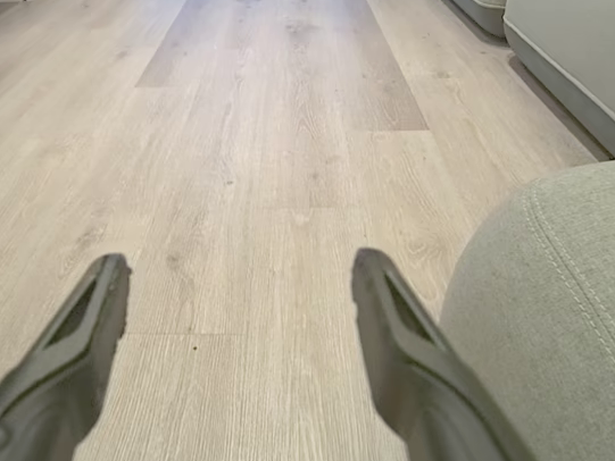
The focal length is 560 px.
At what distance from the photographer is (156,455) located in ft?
2.109

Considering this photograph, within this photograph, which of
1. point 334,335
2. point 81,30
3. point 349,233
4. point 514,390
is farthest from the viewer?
point 81,30

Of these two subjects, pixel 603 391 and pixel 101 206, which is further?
pixel 101 206

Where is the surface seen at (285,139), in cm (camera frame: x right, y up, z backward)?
(-5.0, 20.6, -126.8)

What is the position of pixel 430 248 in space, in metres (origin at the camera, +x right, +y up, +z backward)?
(0.193, -0.027, -0.944)

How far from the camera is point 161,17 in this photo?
2.138 m

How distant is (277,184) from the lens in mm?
1110

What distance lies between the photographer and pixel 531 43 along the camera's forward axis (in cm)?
141.3

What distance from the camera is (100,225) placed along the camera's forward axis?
99.5 centimetres

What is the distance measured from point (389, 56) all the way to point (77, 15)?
135.8cm

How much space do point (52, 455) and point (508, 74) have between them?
5.362 feet

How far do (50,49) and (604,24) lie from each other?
5.339 feet

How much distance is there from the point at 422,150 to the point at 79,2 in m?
1.913

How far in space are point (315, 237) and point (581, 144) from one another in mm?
629

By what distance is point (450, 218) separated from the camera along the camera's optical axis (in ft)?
3.329

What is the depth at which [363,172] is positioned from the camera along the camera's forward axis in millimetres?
1144

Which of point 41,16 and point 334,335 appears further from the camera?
point 41,16

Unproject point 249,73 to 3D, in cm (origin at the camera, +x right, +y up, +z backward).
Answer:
(-16.8, 45.6, -160.4)

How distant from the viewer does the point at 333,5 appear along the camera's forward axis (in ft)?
7.222

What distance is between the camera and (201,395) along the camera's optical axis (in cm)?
70.8

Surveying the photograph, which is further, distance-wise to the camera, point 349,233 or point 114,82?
point 114,82

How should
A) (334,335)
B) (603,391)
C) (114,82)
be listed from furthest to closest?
(114,82)
(334,335)
(603,391)

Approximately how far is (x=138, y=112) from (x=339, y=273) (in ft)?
2.573
